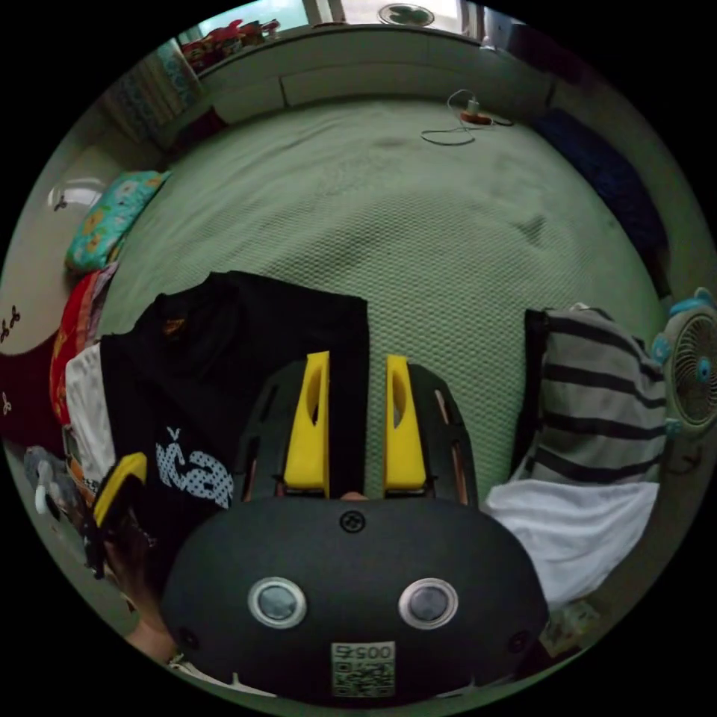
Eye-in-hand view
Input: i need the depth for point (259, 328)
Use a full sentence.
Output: From where the picture was taken, point (259, 328) is about 25.2 centimeters away.
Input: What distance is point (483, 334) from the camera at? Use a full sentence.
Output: The depth at point (483, 334) is 22.3 centimeters.
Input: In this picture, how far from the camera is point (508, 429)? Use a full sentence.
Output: From the lens, point (508, 429) is about 19.8 centimeters away.
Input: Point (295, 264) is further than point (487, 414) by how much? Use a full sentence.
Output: The range offset of point (295, 264) beyond point (487, 414) is 6.6 centimeters.
